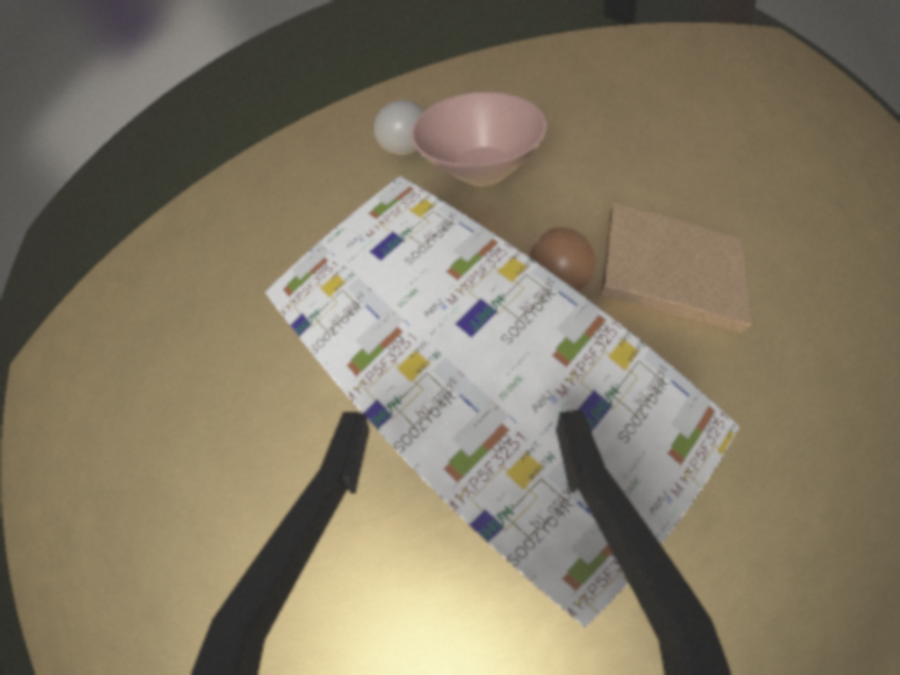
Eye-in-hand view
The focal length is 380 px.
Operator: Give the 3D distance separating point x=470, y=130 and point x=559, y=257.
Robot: 6.5 inches
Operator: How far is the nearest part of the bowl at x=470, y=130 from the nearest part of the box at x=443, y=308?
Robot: 1.2 inches
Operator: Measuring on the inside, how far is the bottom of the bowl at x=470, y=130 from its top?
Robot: 1.6 inches
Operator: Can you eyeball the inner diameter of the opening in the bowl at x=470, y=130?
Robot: 3.9 inches
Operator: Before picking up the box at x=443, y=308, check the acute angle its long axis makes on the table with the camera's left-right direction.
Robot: 45°
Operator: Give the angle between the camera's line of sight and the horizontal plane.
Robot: 65°
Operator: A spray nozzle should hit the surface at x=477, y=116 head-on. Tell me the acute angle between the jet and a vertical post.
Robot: 58°
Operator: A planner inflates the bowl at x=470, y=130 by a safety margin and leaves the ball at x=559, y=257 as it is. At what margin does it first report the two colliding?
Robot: 2.2 inches
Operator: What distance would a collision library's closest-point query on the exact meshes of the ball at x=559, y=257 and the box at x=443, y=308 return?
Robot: 0.5 inches
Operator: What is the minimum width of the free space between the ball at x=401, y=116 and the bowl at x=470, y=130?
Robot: 0.5 inches
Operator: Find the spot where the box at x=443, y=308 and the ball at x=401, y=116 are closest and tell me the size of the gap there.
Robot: 3.3 inches
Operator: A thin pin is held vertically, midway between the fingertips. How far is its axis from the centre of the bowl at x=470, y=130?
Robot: 8.8 inches
